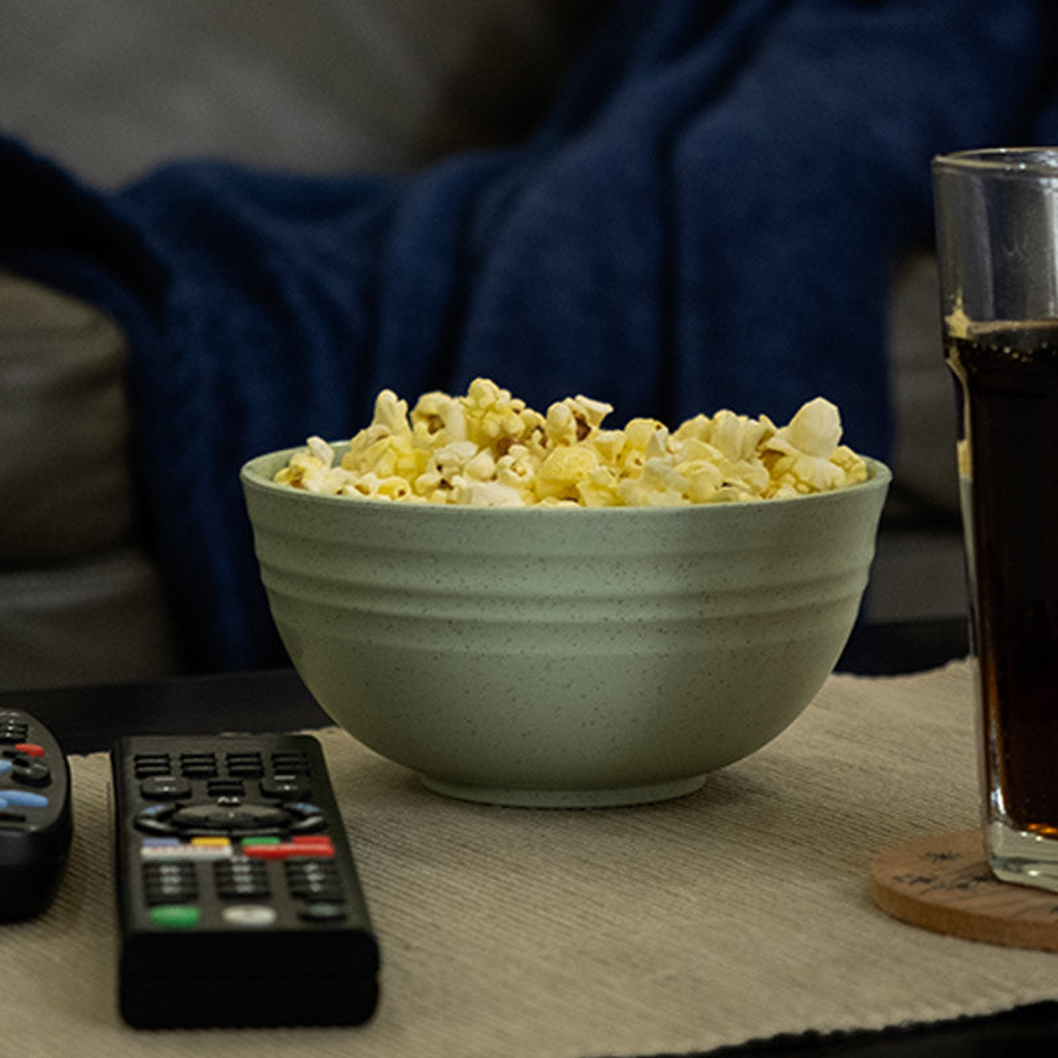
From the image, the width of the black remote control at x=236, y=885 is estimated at five centimetres.
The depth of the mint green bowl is sixty-five centimetres.
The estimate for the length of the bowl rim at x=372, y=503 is fifteen centimetres.
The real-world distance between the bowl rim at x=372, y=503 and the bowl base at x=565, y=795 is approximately eight centimetres.
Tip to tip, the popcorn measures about thirteen centimetres.
